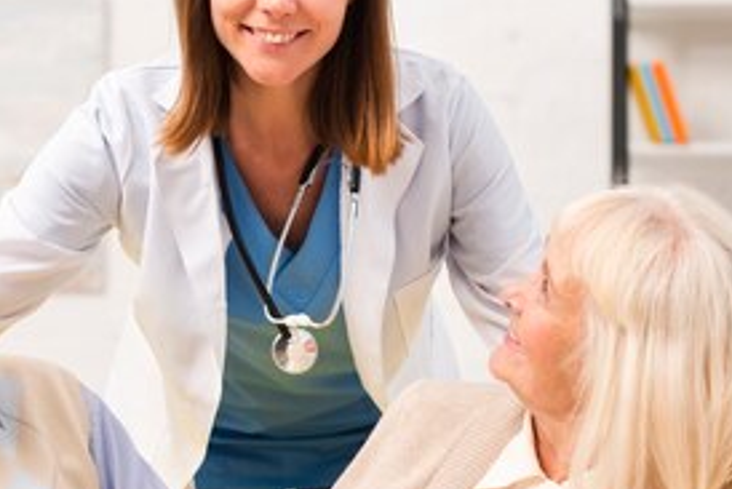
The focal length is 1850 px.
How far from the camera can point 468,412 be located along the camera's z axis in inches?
76.3

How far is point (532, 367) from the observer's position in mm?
1762

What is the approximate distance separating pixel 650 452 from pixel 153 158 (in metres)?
0.96

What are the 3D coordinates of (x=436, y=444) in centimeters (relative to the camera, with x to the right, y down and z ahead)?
(7, 21, 192)

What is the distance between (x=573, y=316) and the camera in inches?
68.4

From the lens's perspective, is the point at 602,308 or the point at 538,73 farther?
the point at 538,73

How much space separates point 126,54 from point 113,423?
302 cm

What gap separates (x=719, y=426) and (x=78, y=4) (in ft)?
11.2

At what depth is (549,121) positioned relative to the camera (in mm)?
4817

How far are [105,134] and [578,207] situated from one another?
2.88 ft

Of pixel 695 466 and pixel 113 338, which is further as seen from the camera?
pixel 113 338

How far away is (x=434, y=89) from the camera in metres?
2.47

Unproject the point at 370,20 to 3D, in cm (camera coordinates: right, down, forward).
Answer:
(0, -28, 237)

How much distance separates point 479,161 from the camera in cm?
250

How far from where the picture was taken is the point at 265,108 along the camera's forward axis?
2397mm

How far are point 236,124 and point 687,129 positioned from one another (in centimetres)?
259

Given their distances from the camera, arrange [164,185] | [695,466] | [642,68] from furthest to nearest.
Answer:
[642,68] → [164,185] → [695,466]

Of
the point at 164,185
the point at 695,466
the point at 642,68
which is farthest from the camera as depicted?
the point at 642,68

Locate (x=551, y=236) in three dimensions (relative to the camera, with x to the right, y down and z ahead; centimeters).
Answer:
(18, -1, 179)

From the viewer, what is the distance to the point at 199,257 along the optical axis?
95.4 inches

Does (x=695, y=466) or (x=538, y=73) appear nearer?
(x=695, y=466)

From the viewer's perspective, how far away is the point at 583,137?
4821 millimetres

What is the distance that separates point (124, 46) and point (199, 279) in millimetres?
2468
